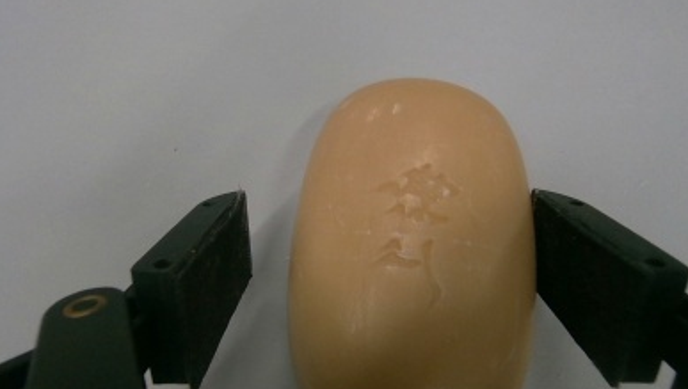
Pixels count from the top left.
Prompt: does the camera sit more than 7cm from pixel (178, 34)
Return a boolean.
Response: true

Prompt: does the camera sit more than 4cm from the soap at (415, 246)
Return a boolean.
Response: true

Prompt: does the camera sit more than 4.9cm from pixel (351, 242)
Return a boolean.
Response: true

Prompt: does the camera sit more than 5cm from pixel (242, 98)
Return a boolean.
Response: true

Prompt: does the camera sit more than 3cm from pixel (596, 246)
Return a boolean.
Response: true

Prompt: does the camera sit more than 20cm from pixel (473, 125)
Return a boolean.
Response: false

